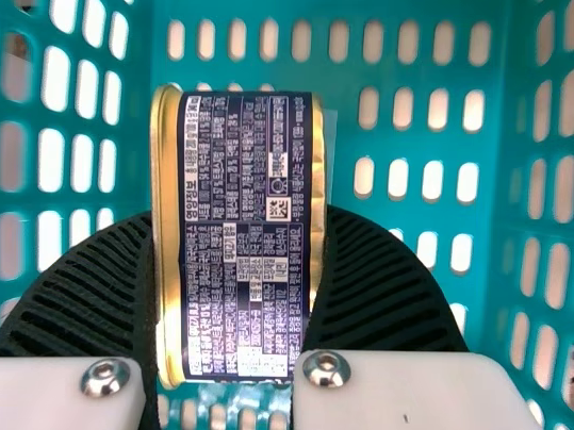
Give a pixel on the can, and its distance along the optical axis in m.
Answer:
(246, 234), 0.110 m

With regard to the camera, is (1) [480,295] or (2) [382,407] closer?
(2) [382,407]

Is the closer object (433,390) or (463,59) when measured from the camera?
(433,390)

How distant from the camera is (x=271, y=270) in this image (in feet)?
0.366

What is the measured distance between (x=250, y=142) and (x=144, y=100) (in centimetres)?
14.9

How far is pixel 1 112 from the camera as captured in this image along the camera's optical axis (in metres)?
0.145

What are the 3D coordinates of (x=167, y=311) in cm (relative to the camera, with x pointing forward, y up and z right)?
(11.1, -2.6, -3.2)

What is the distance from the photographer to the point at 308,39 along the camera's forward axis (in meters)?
0.227

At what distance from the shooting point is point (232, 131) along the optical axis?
4.29 inches

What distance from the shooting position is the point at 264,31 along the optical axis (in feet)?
0.752

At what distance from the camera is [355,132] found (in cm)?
22.9

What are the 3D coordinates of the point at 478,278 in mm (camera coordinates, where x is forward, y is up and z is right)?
(227, -34, 103)

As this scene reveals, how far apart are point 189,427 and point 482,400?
230 millimetres

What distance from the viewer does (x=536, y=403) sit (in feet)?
0.596

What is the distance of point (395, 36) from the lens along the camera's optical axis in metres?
0.223

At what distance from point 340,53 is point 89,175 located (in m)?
0.144

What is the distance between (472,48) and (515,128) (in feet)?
0.161

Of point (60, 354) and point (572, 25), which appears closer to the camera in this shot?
point (60, 354)
